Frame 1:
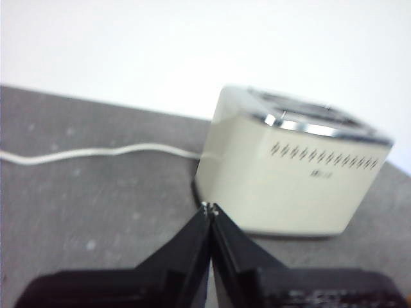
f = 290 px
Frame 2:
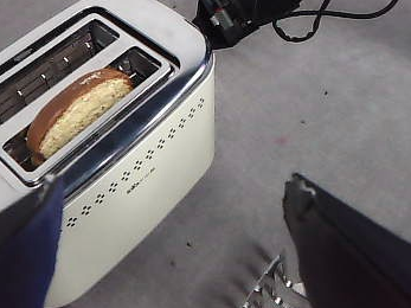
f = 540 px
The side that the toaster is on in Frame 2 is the left.
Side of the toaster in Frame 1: right.
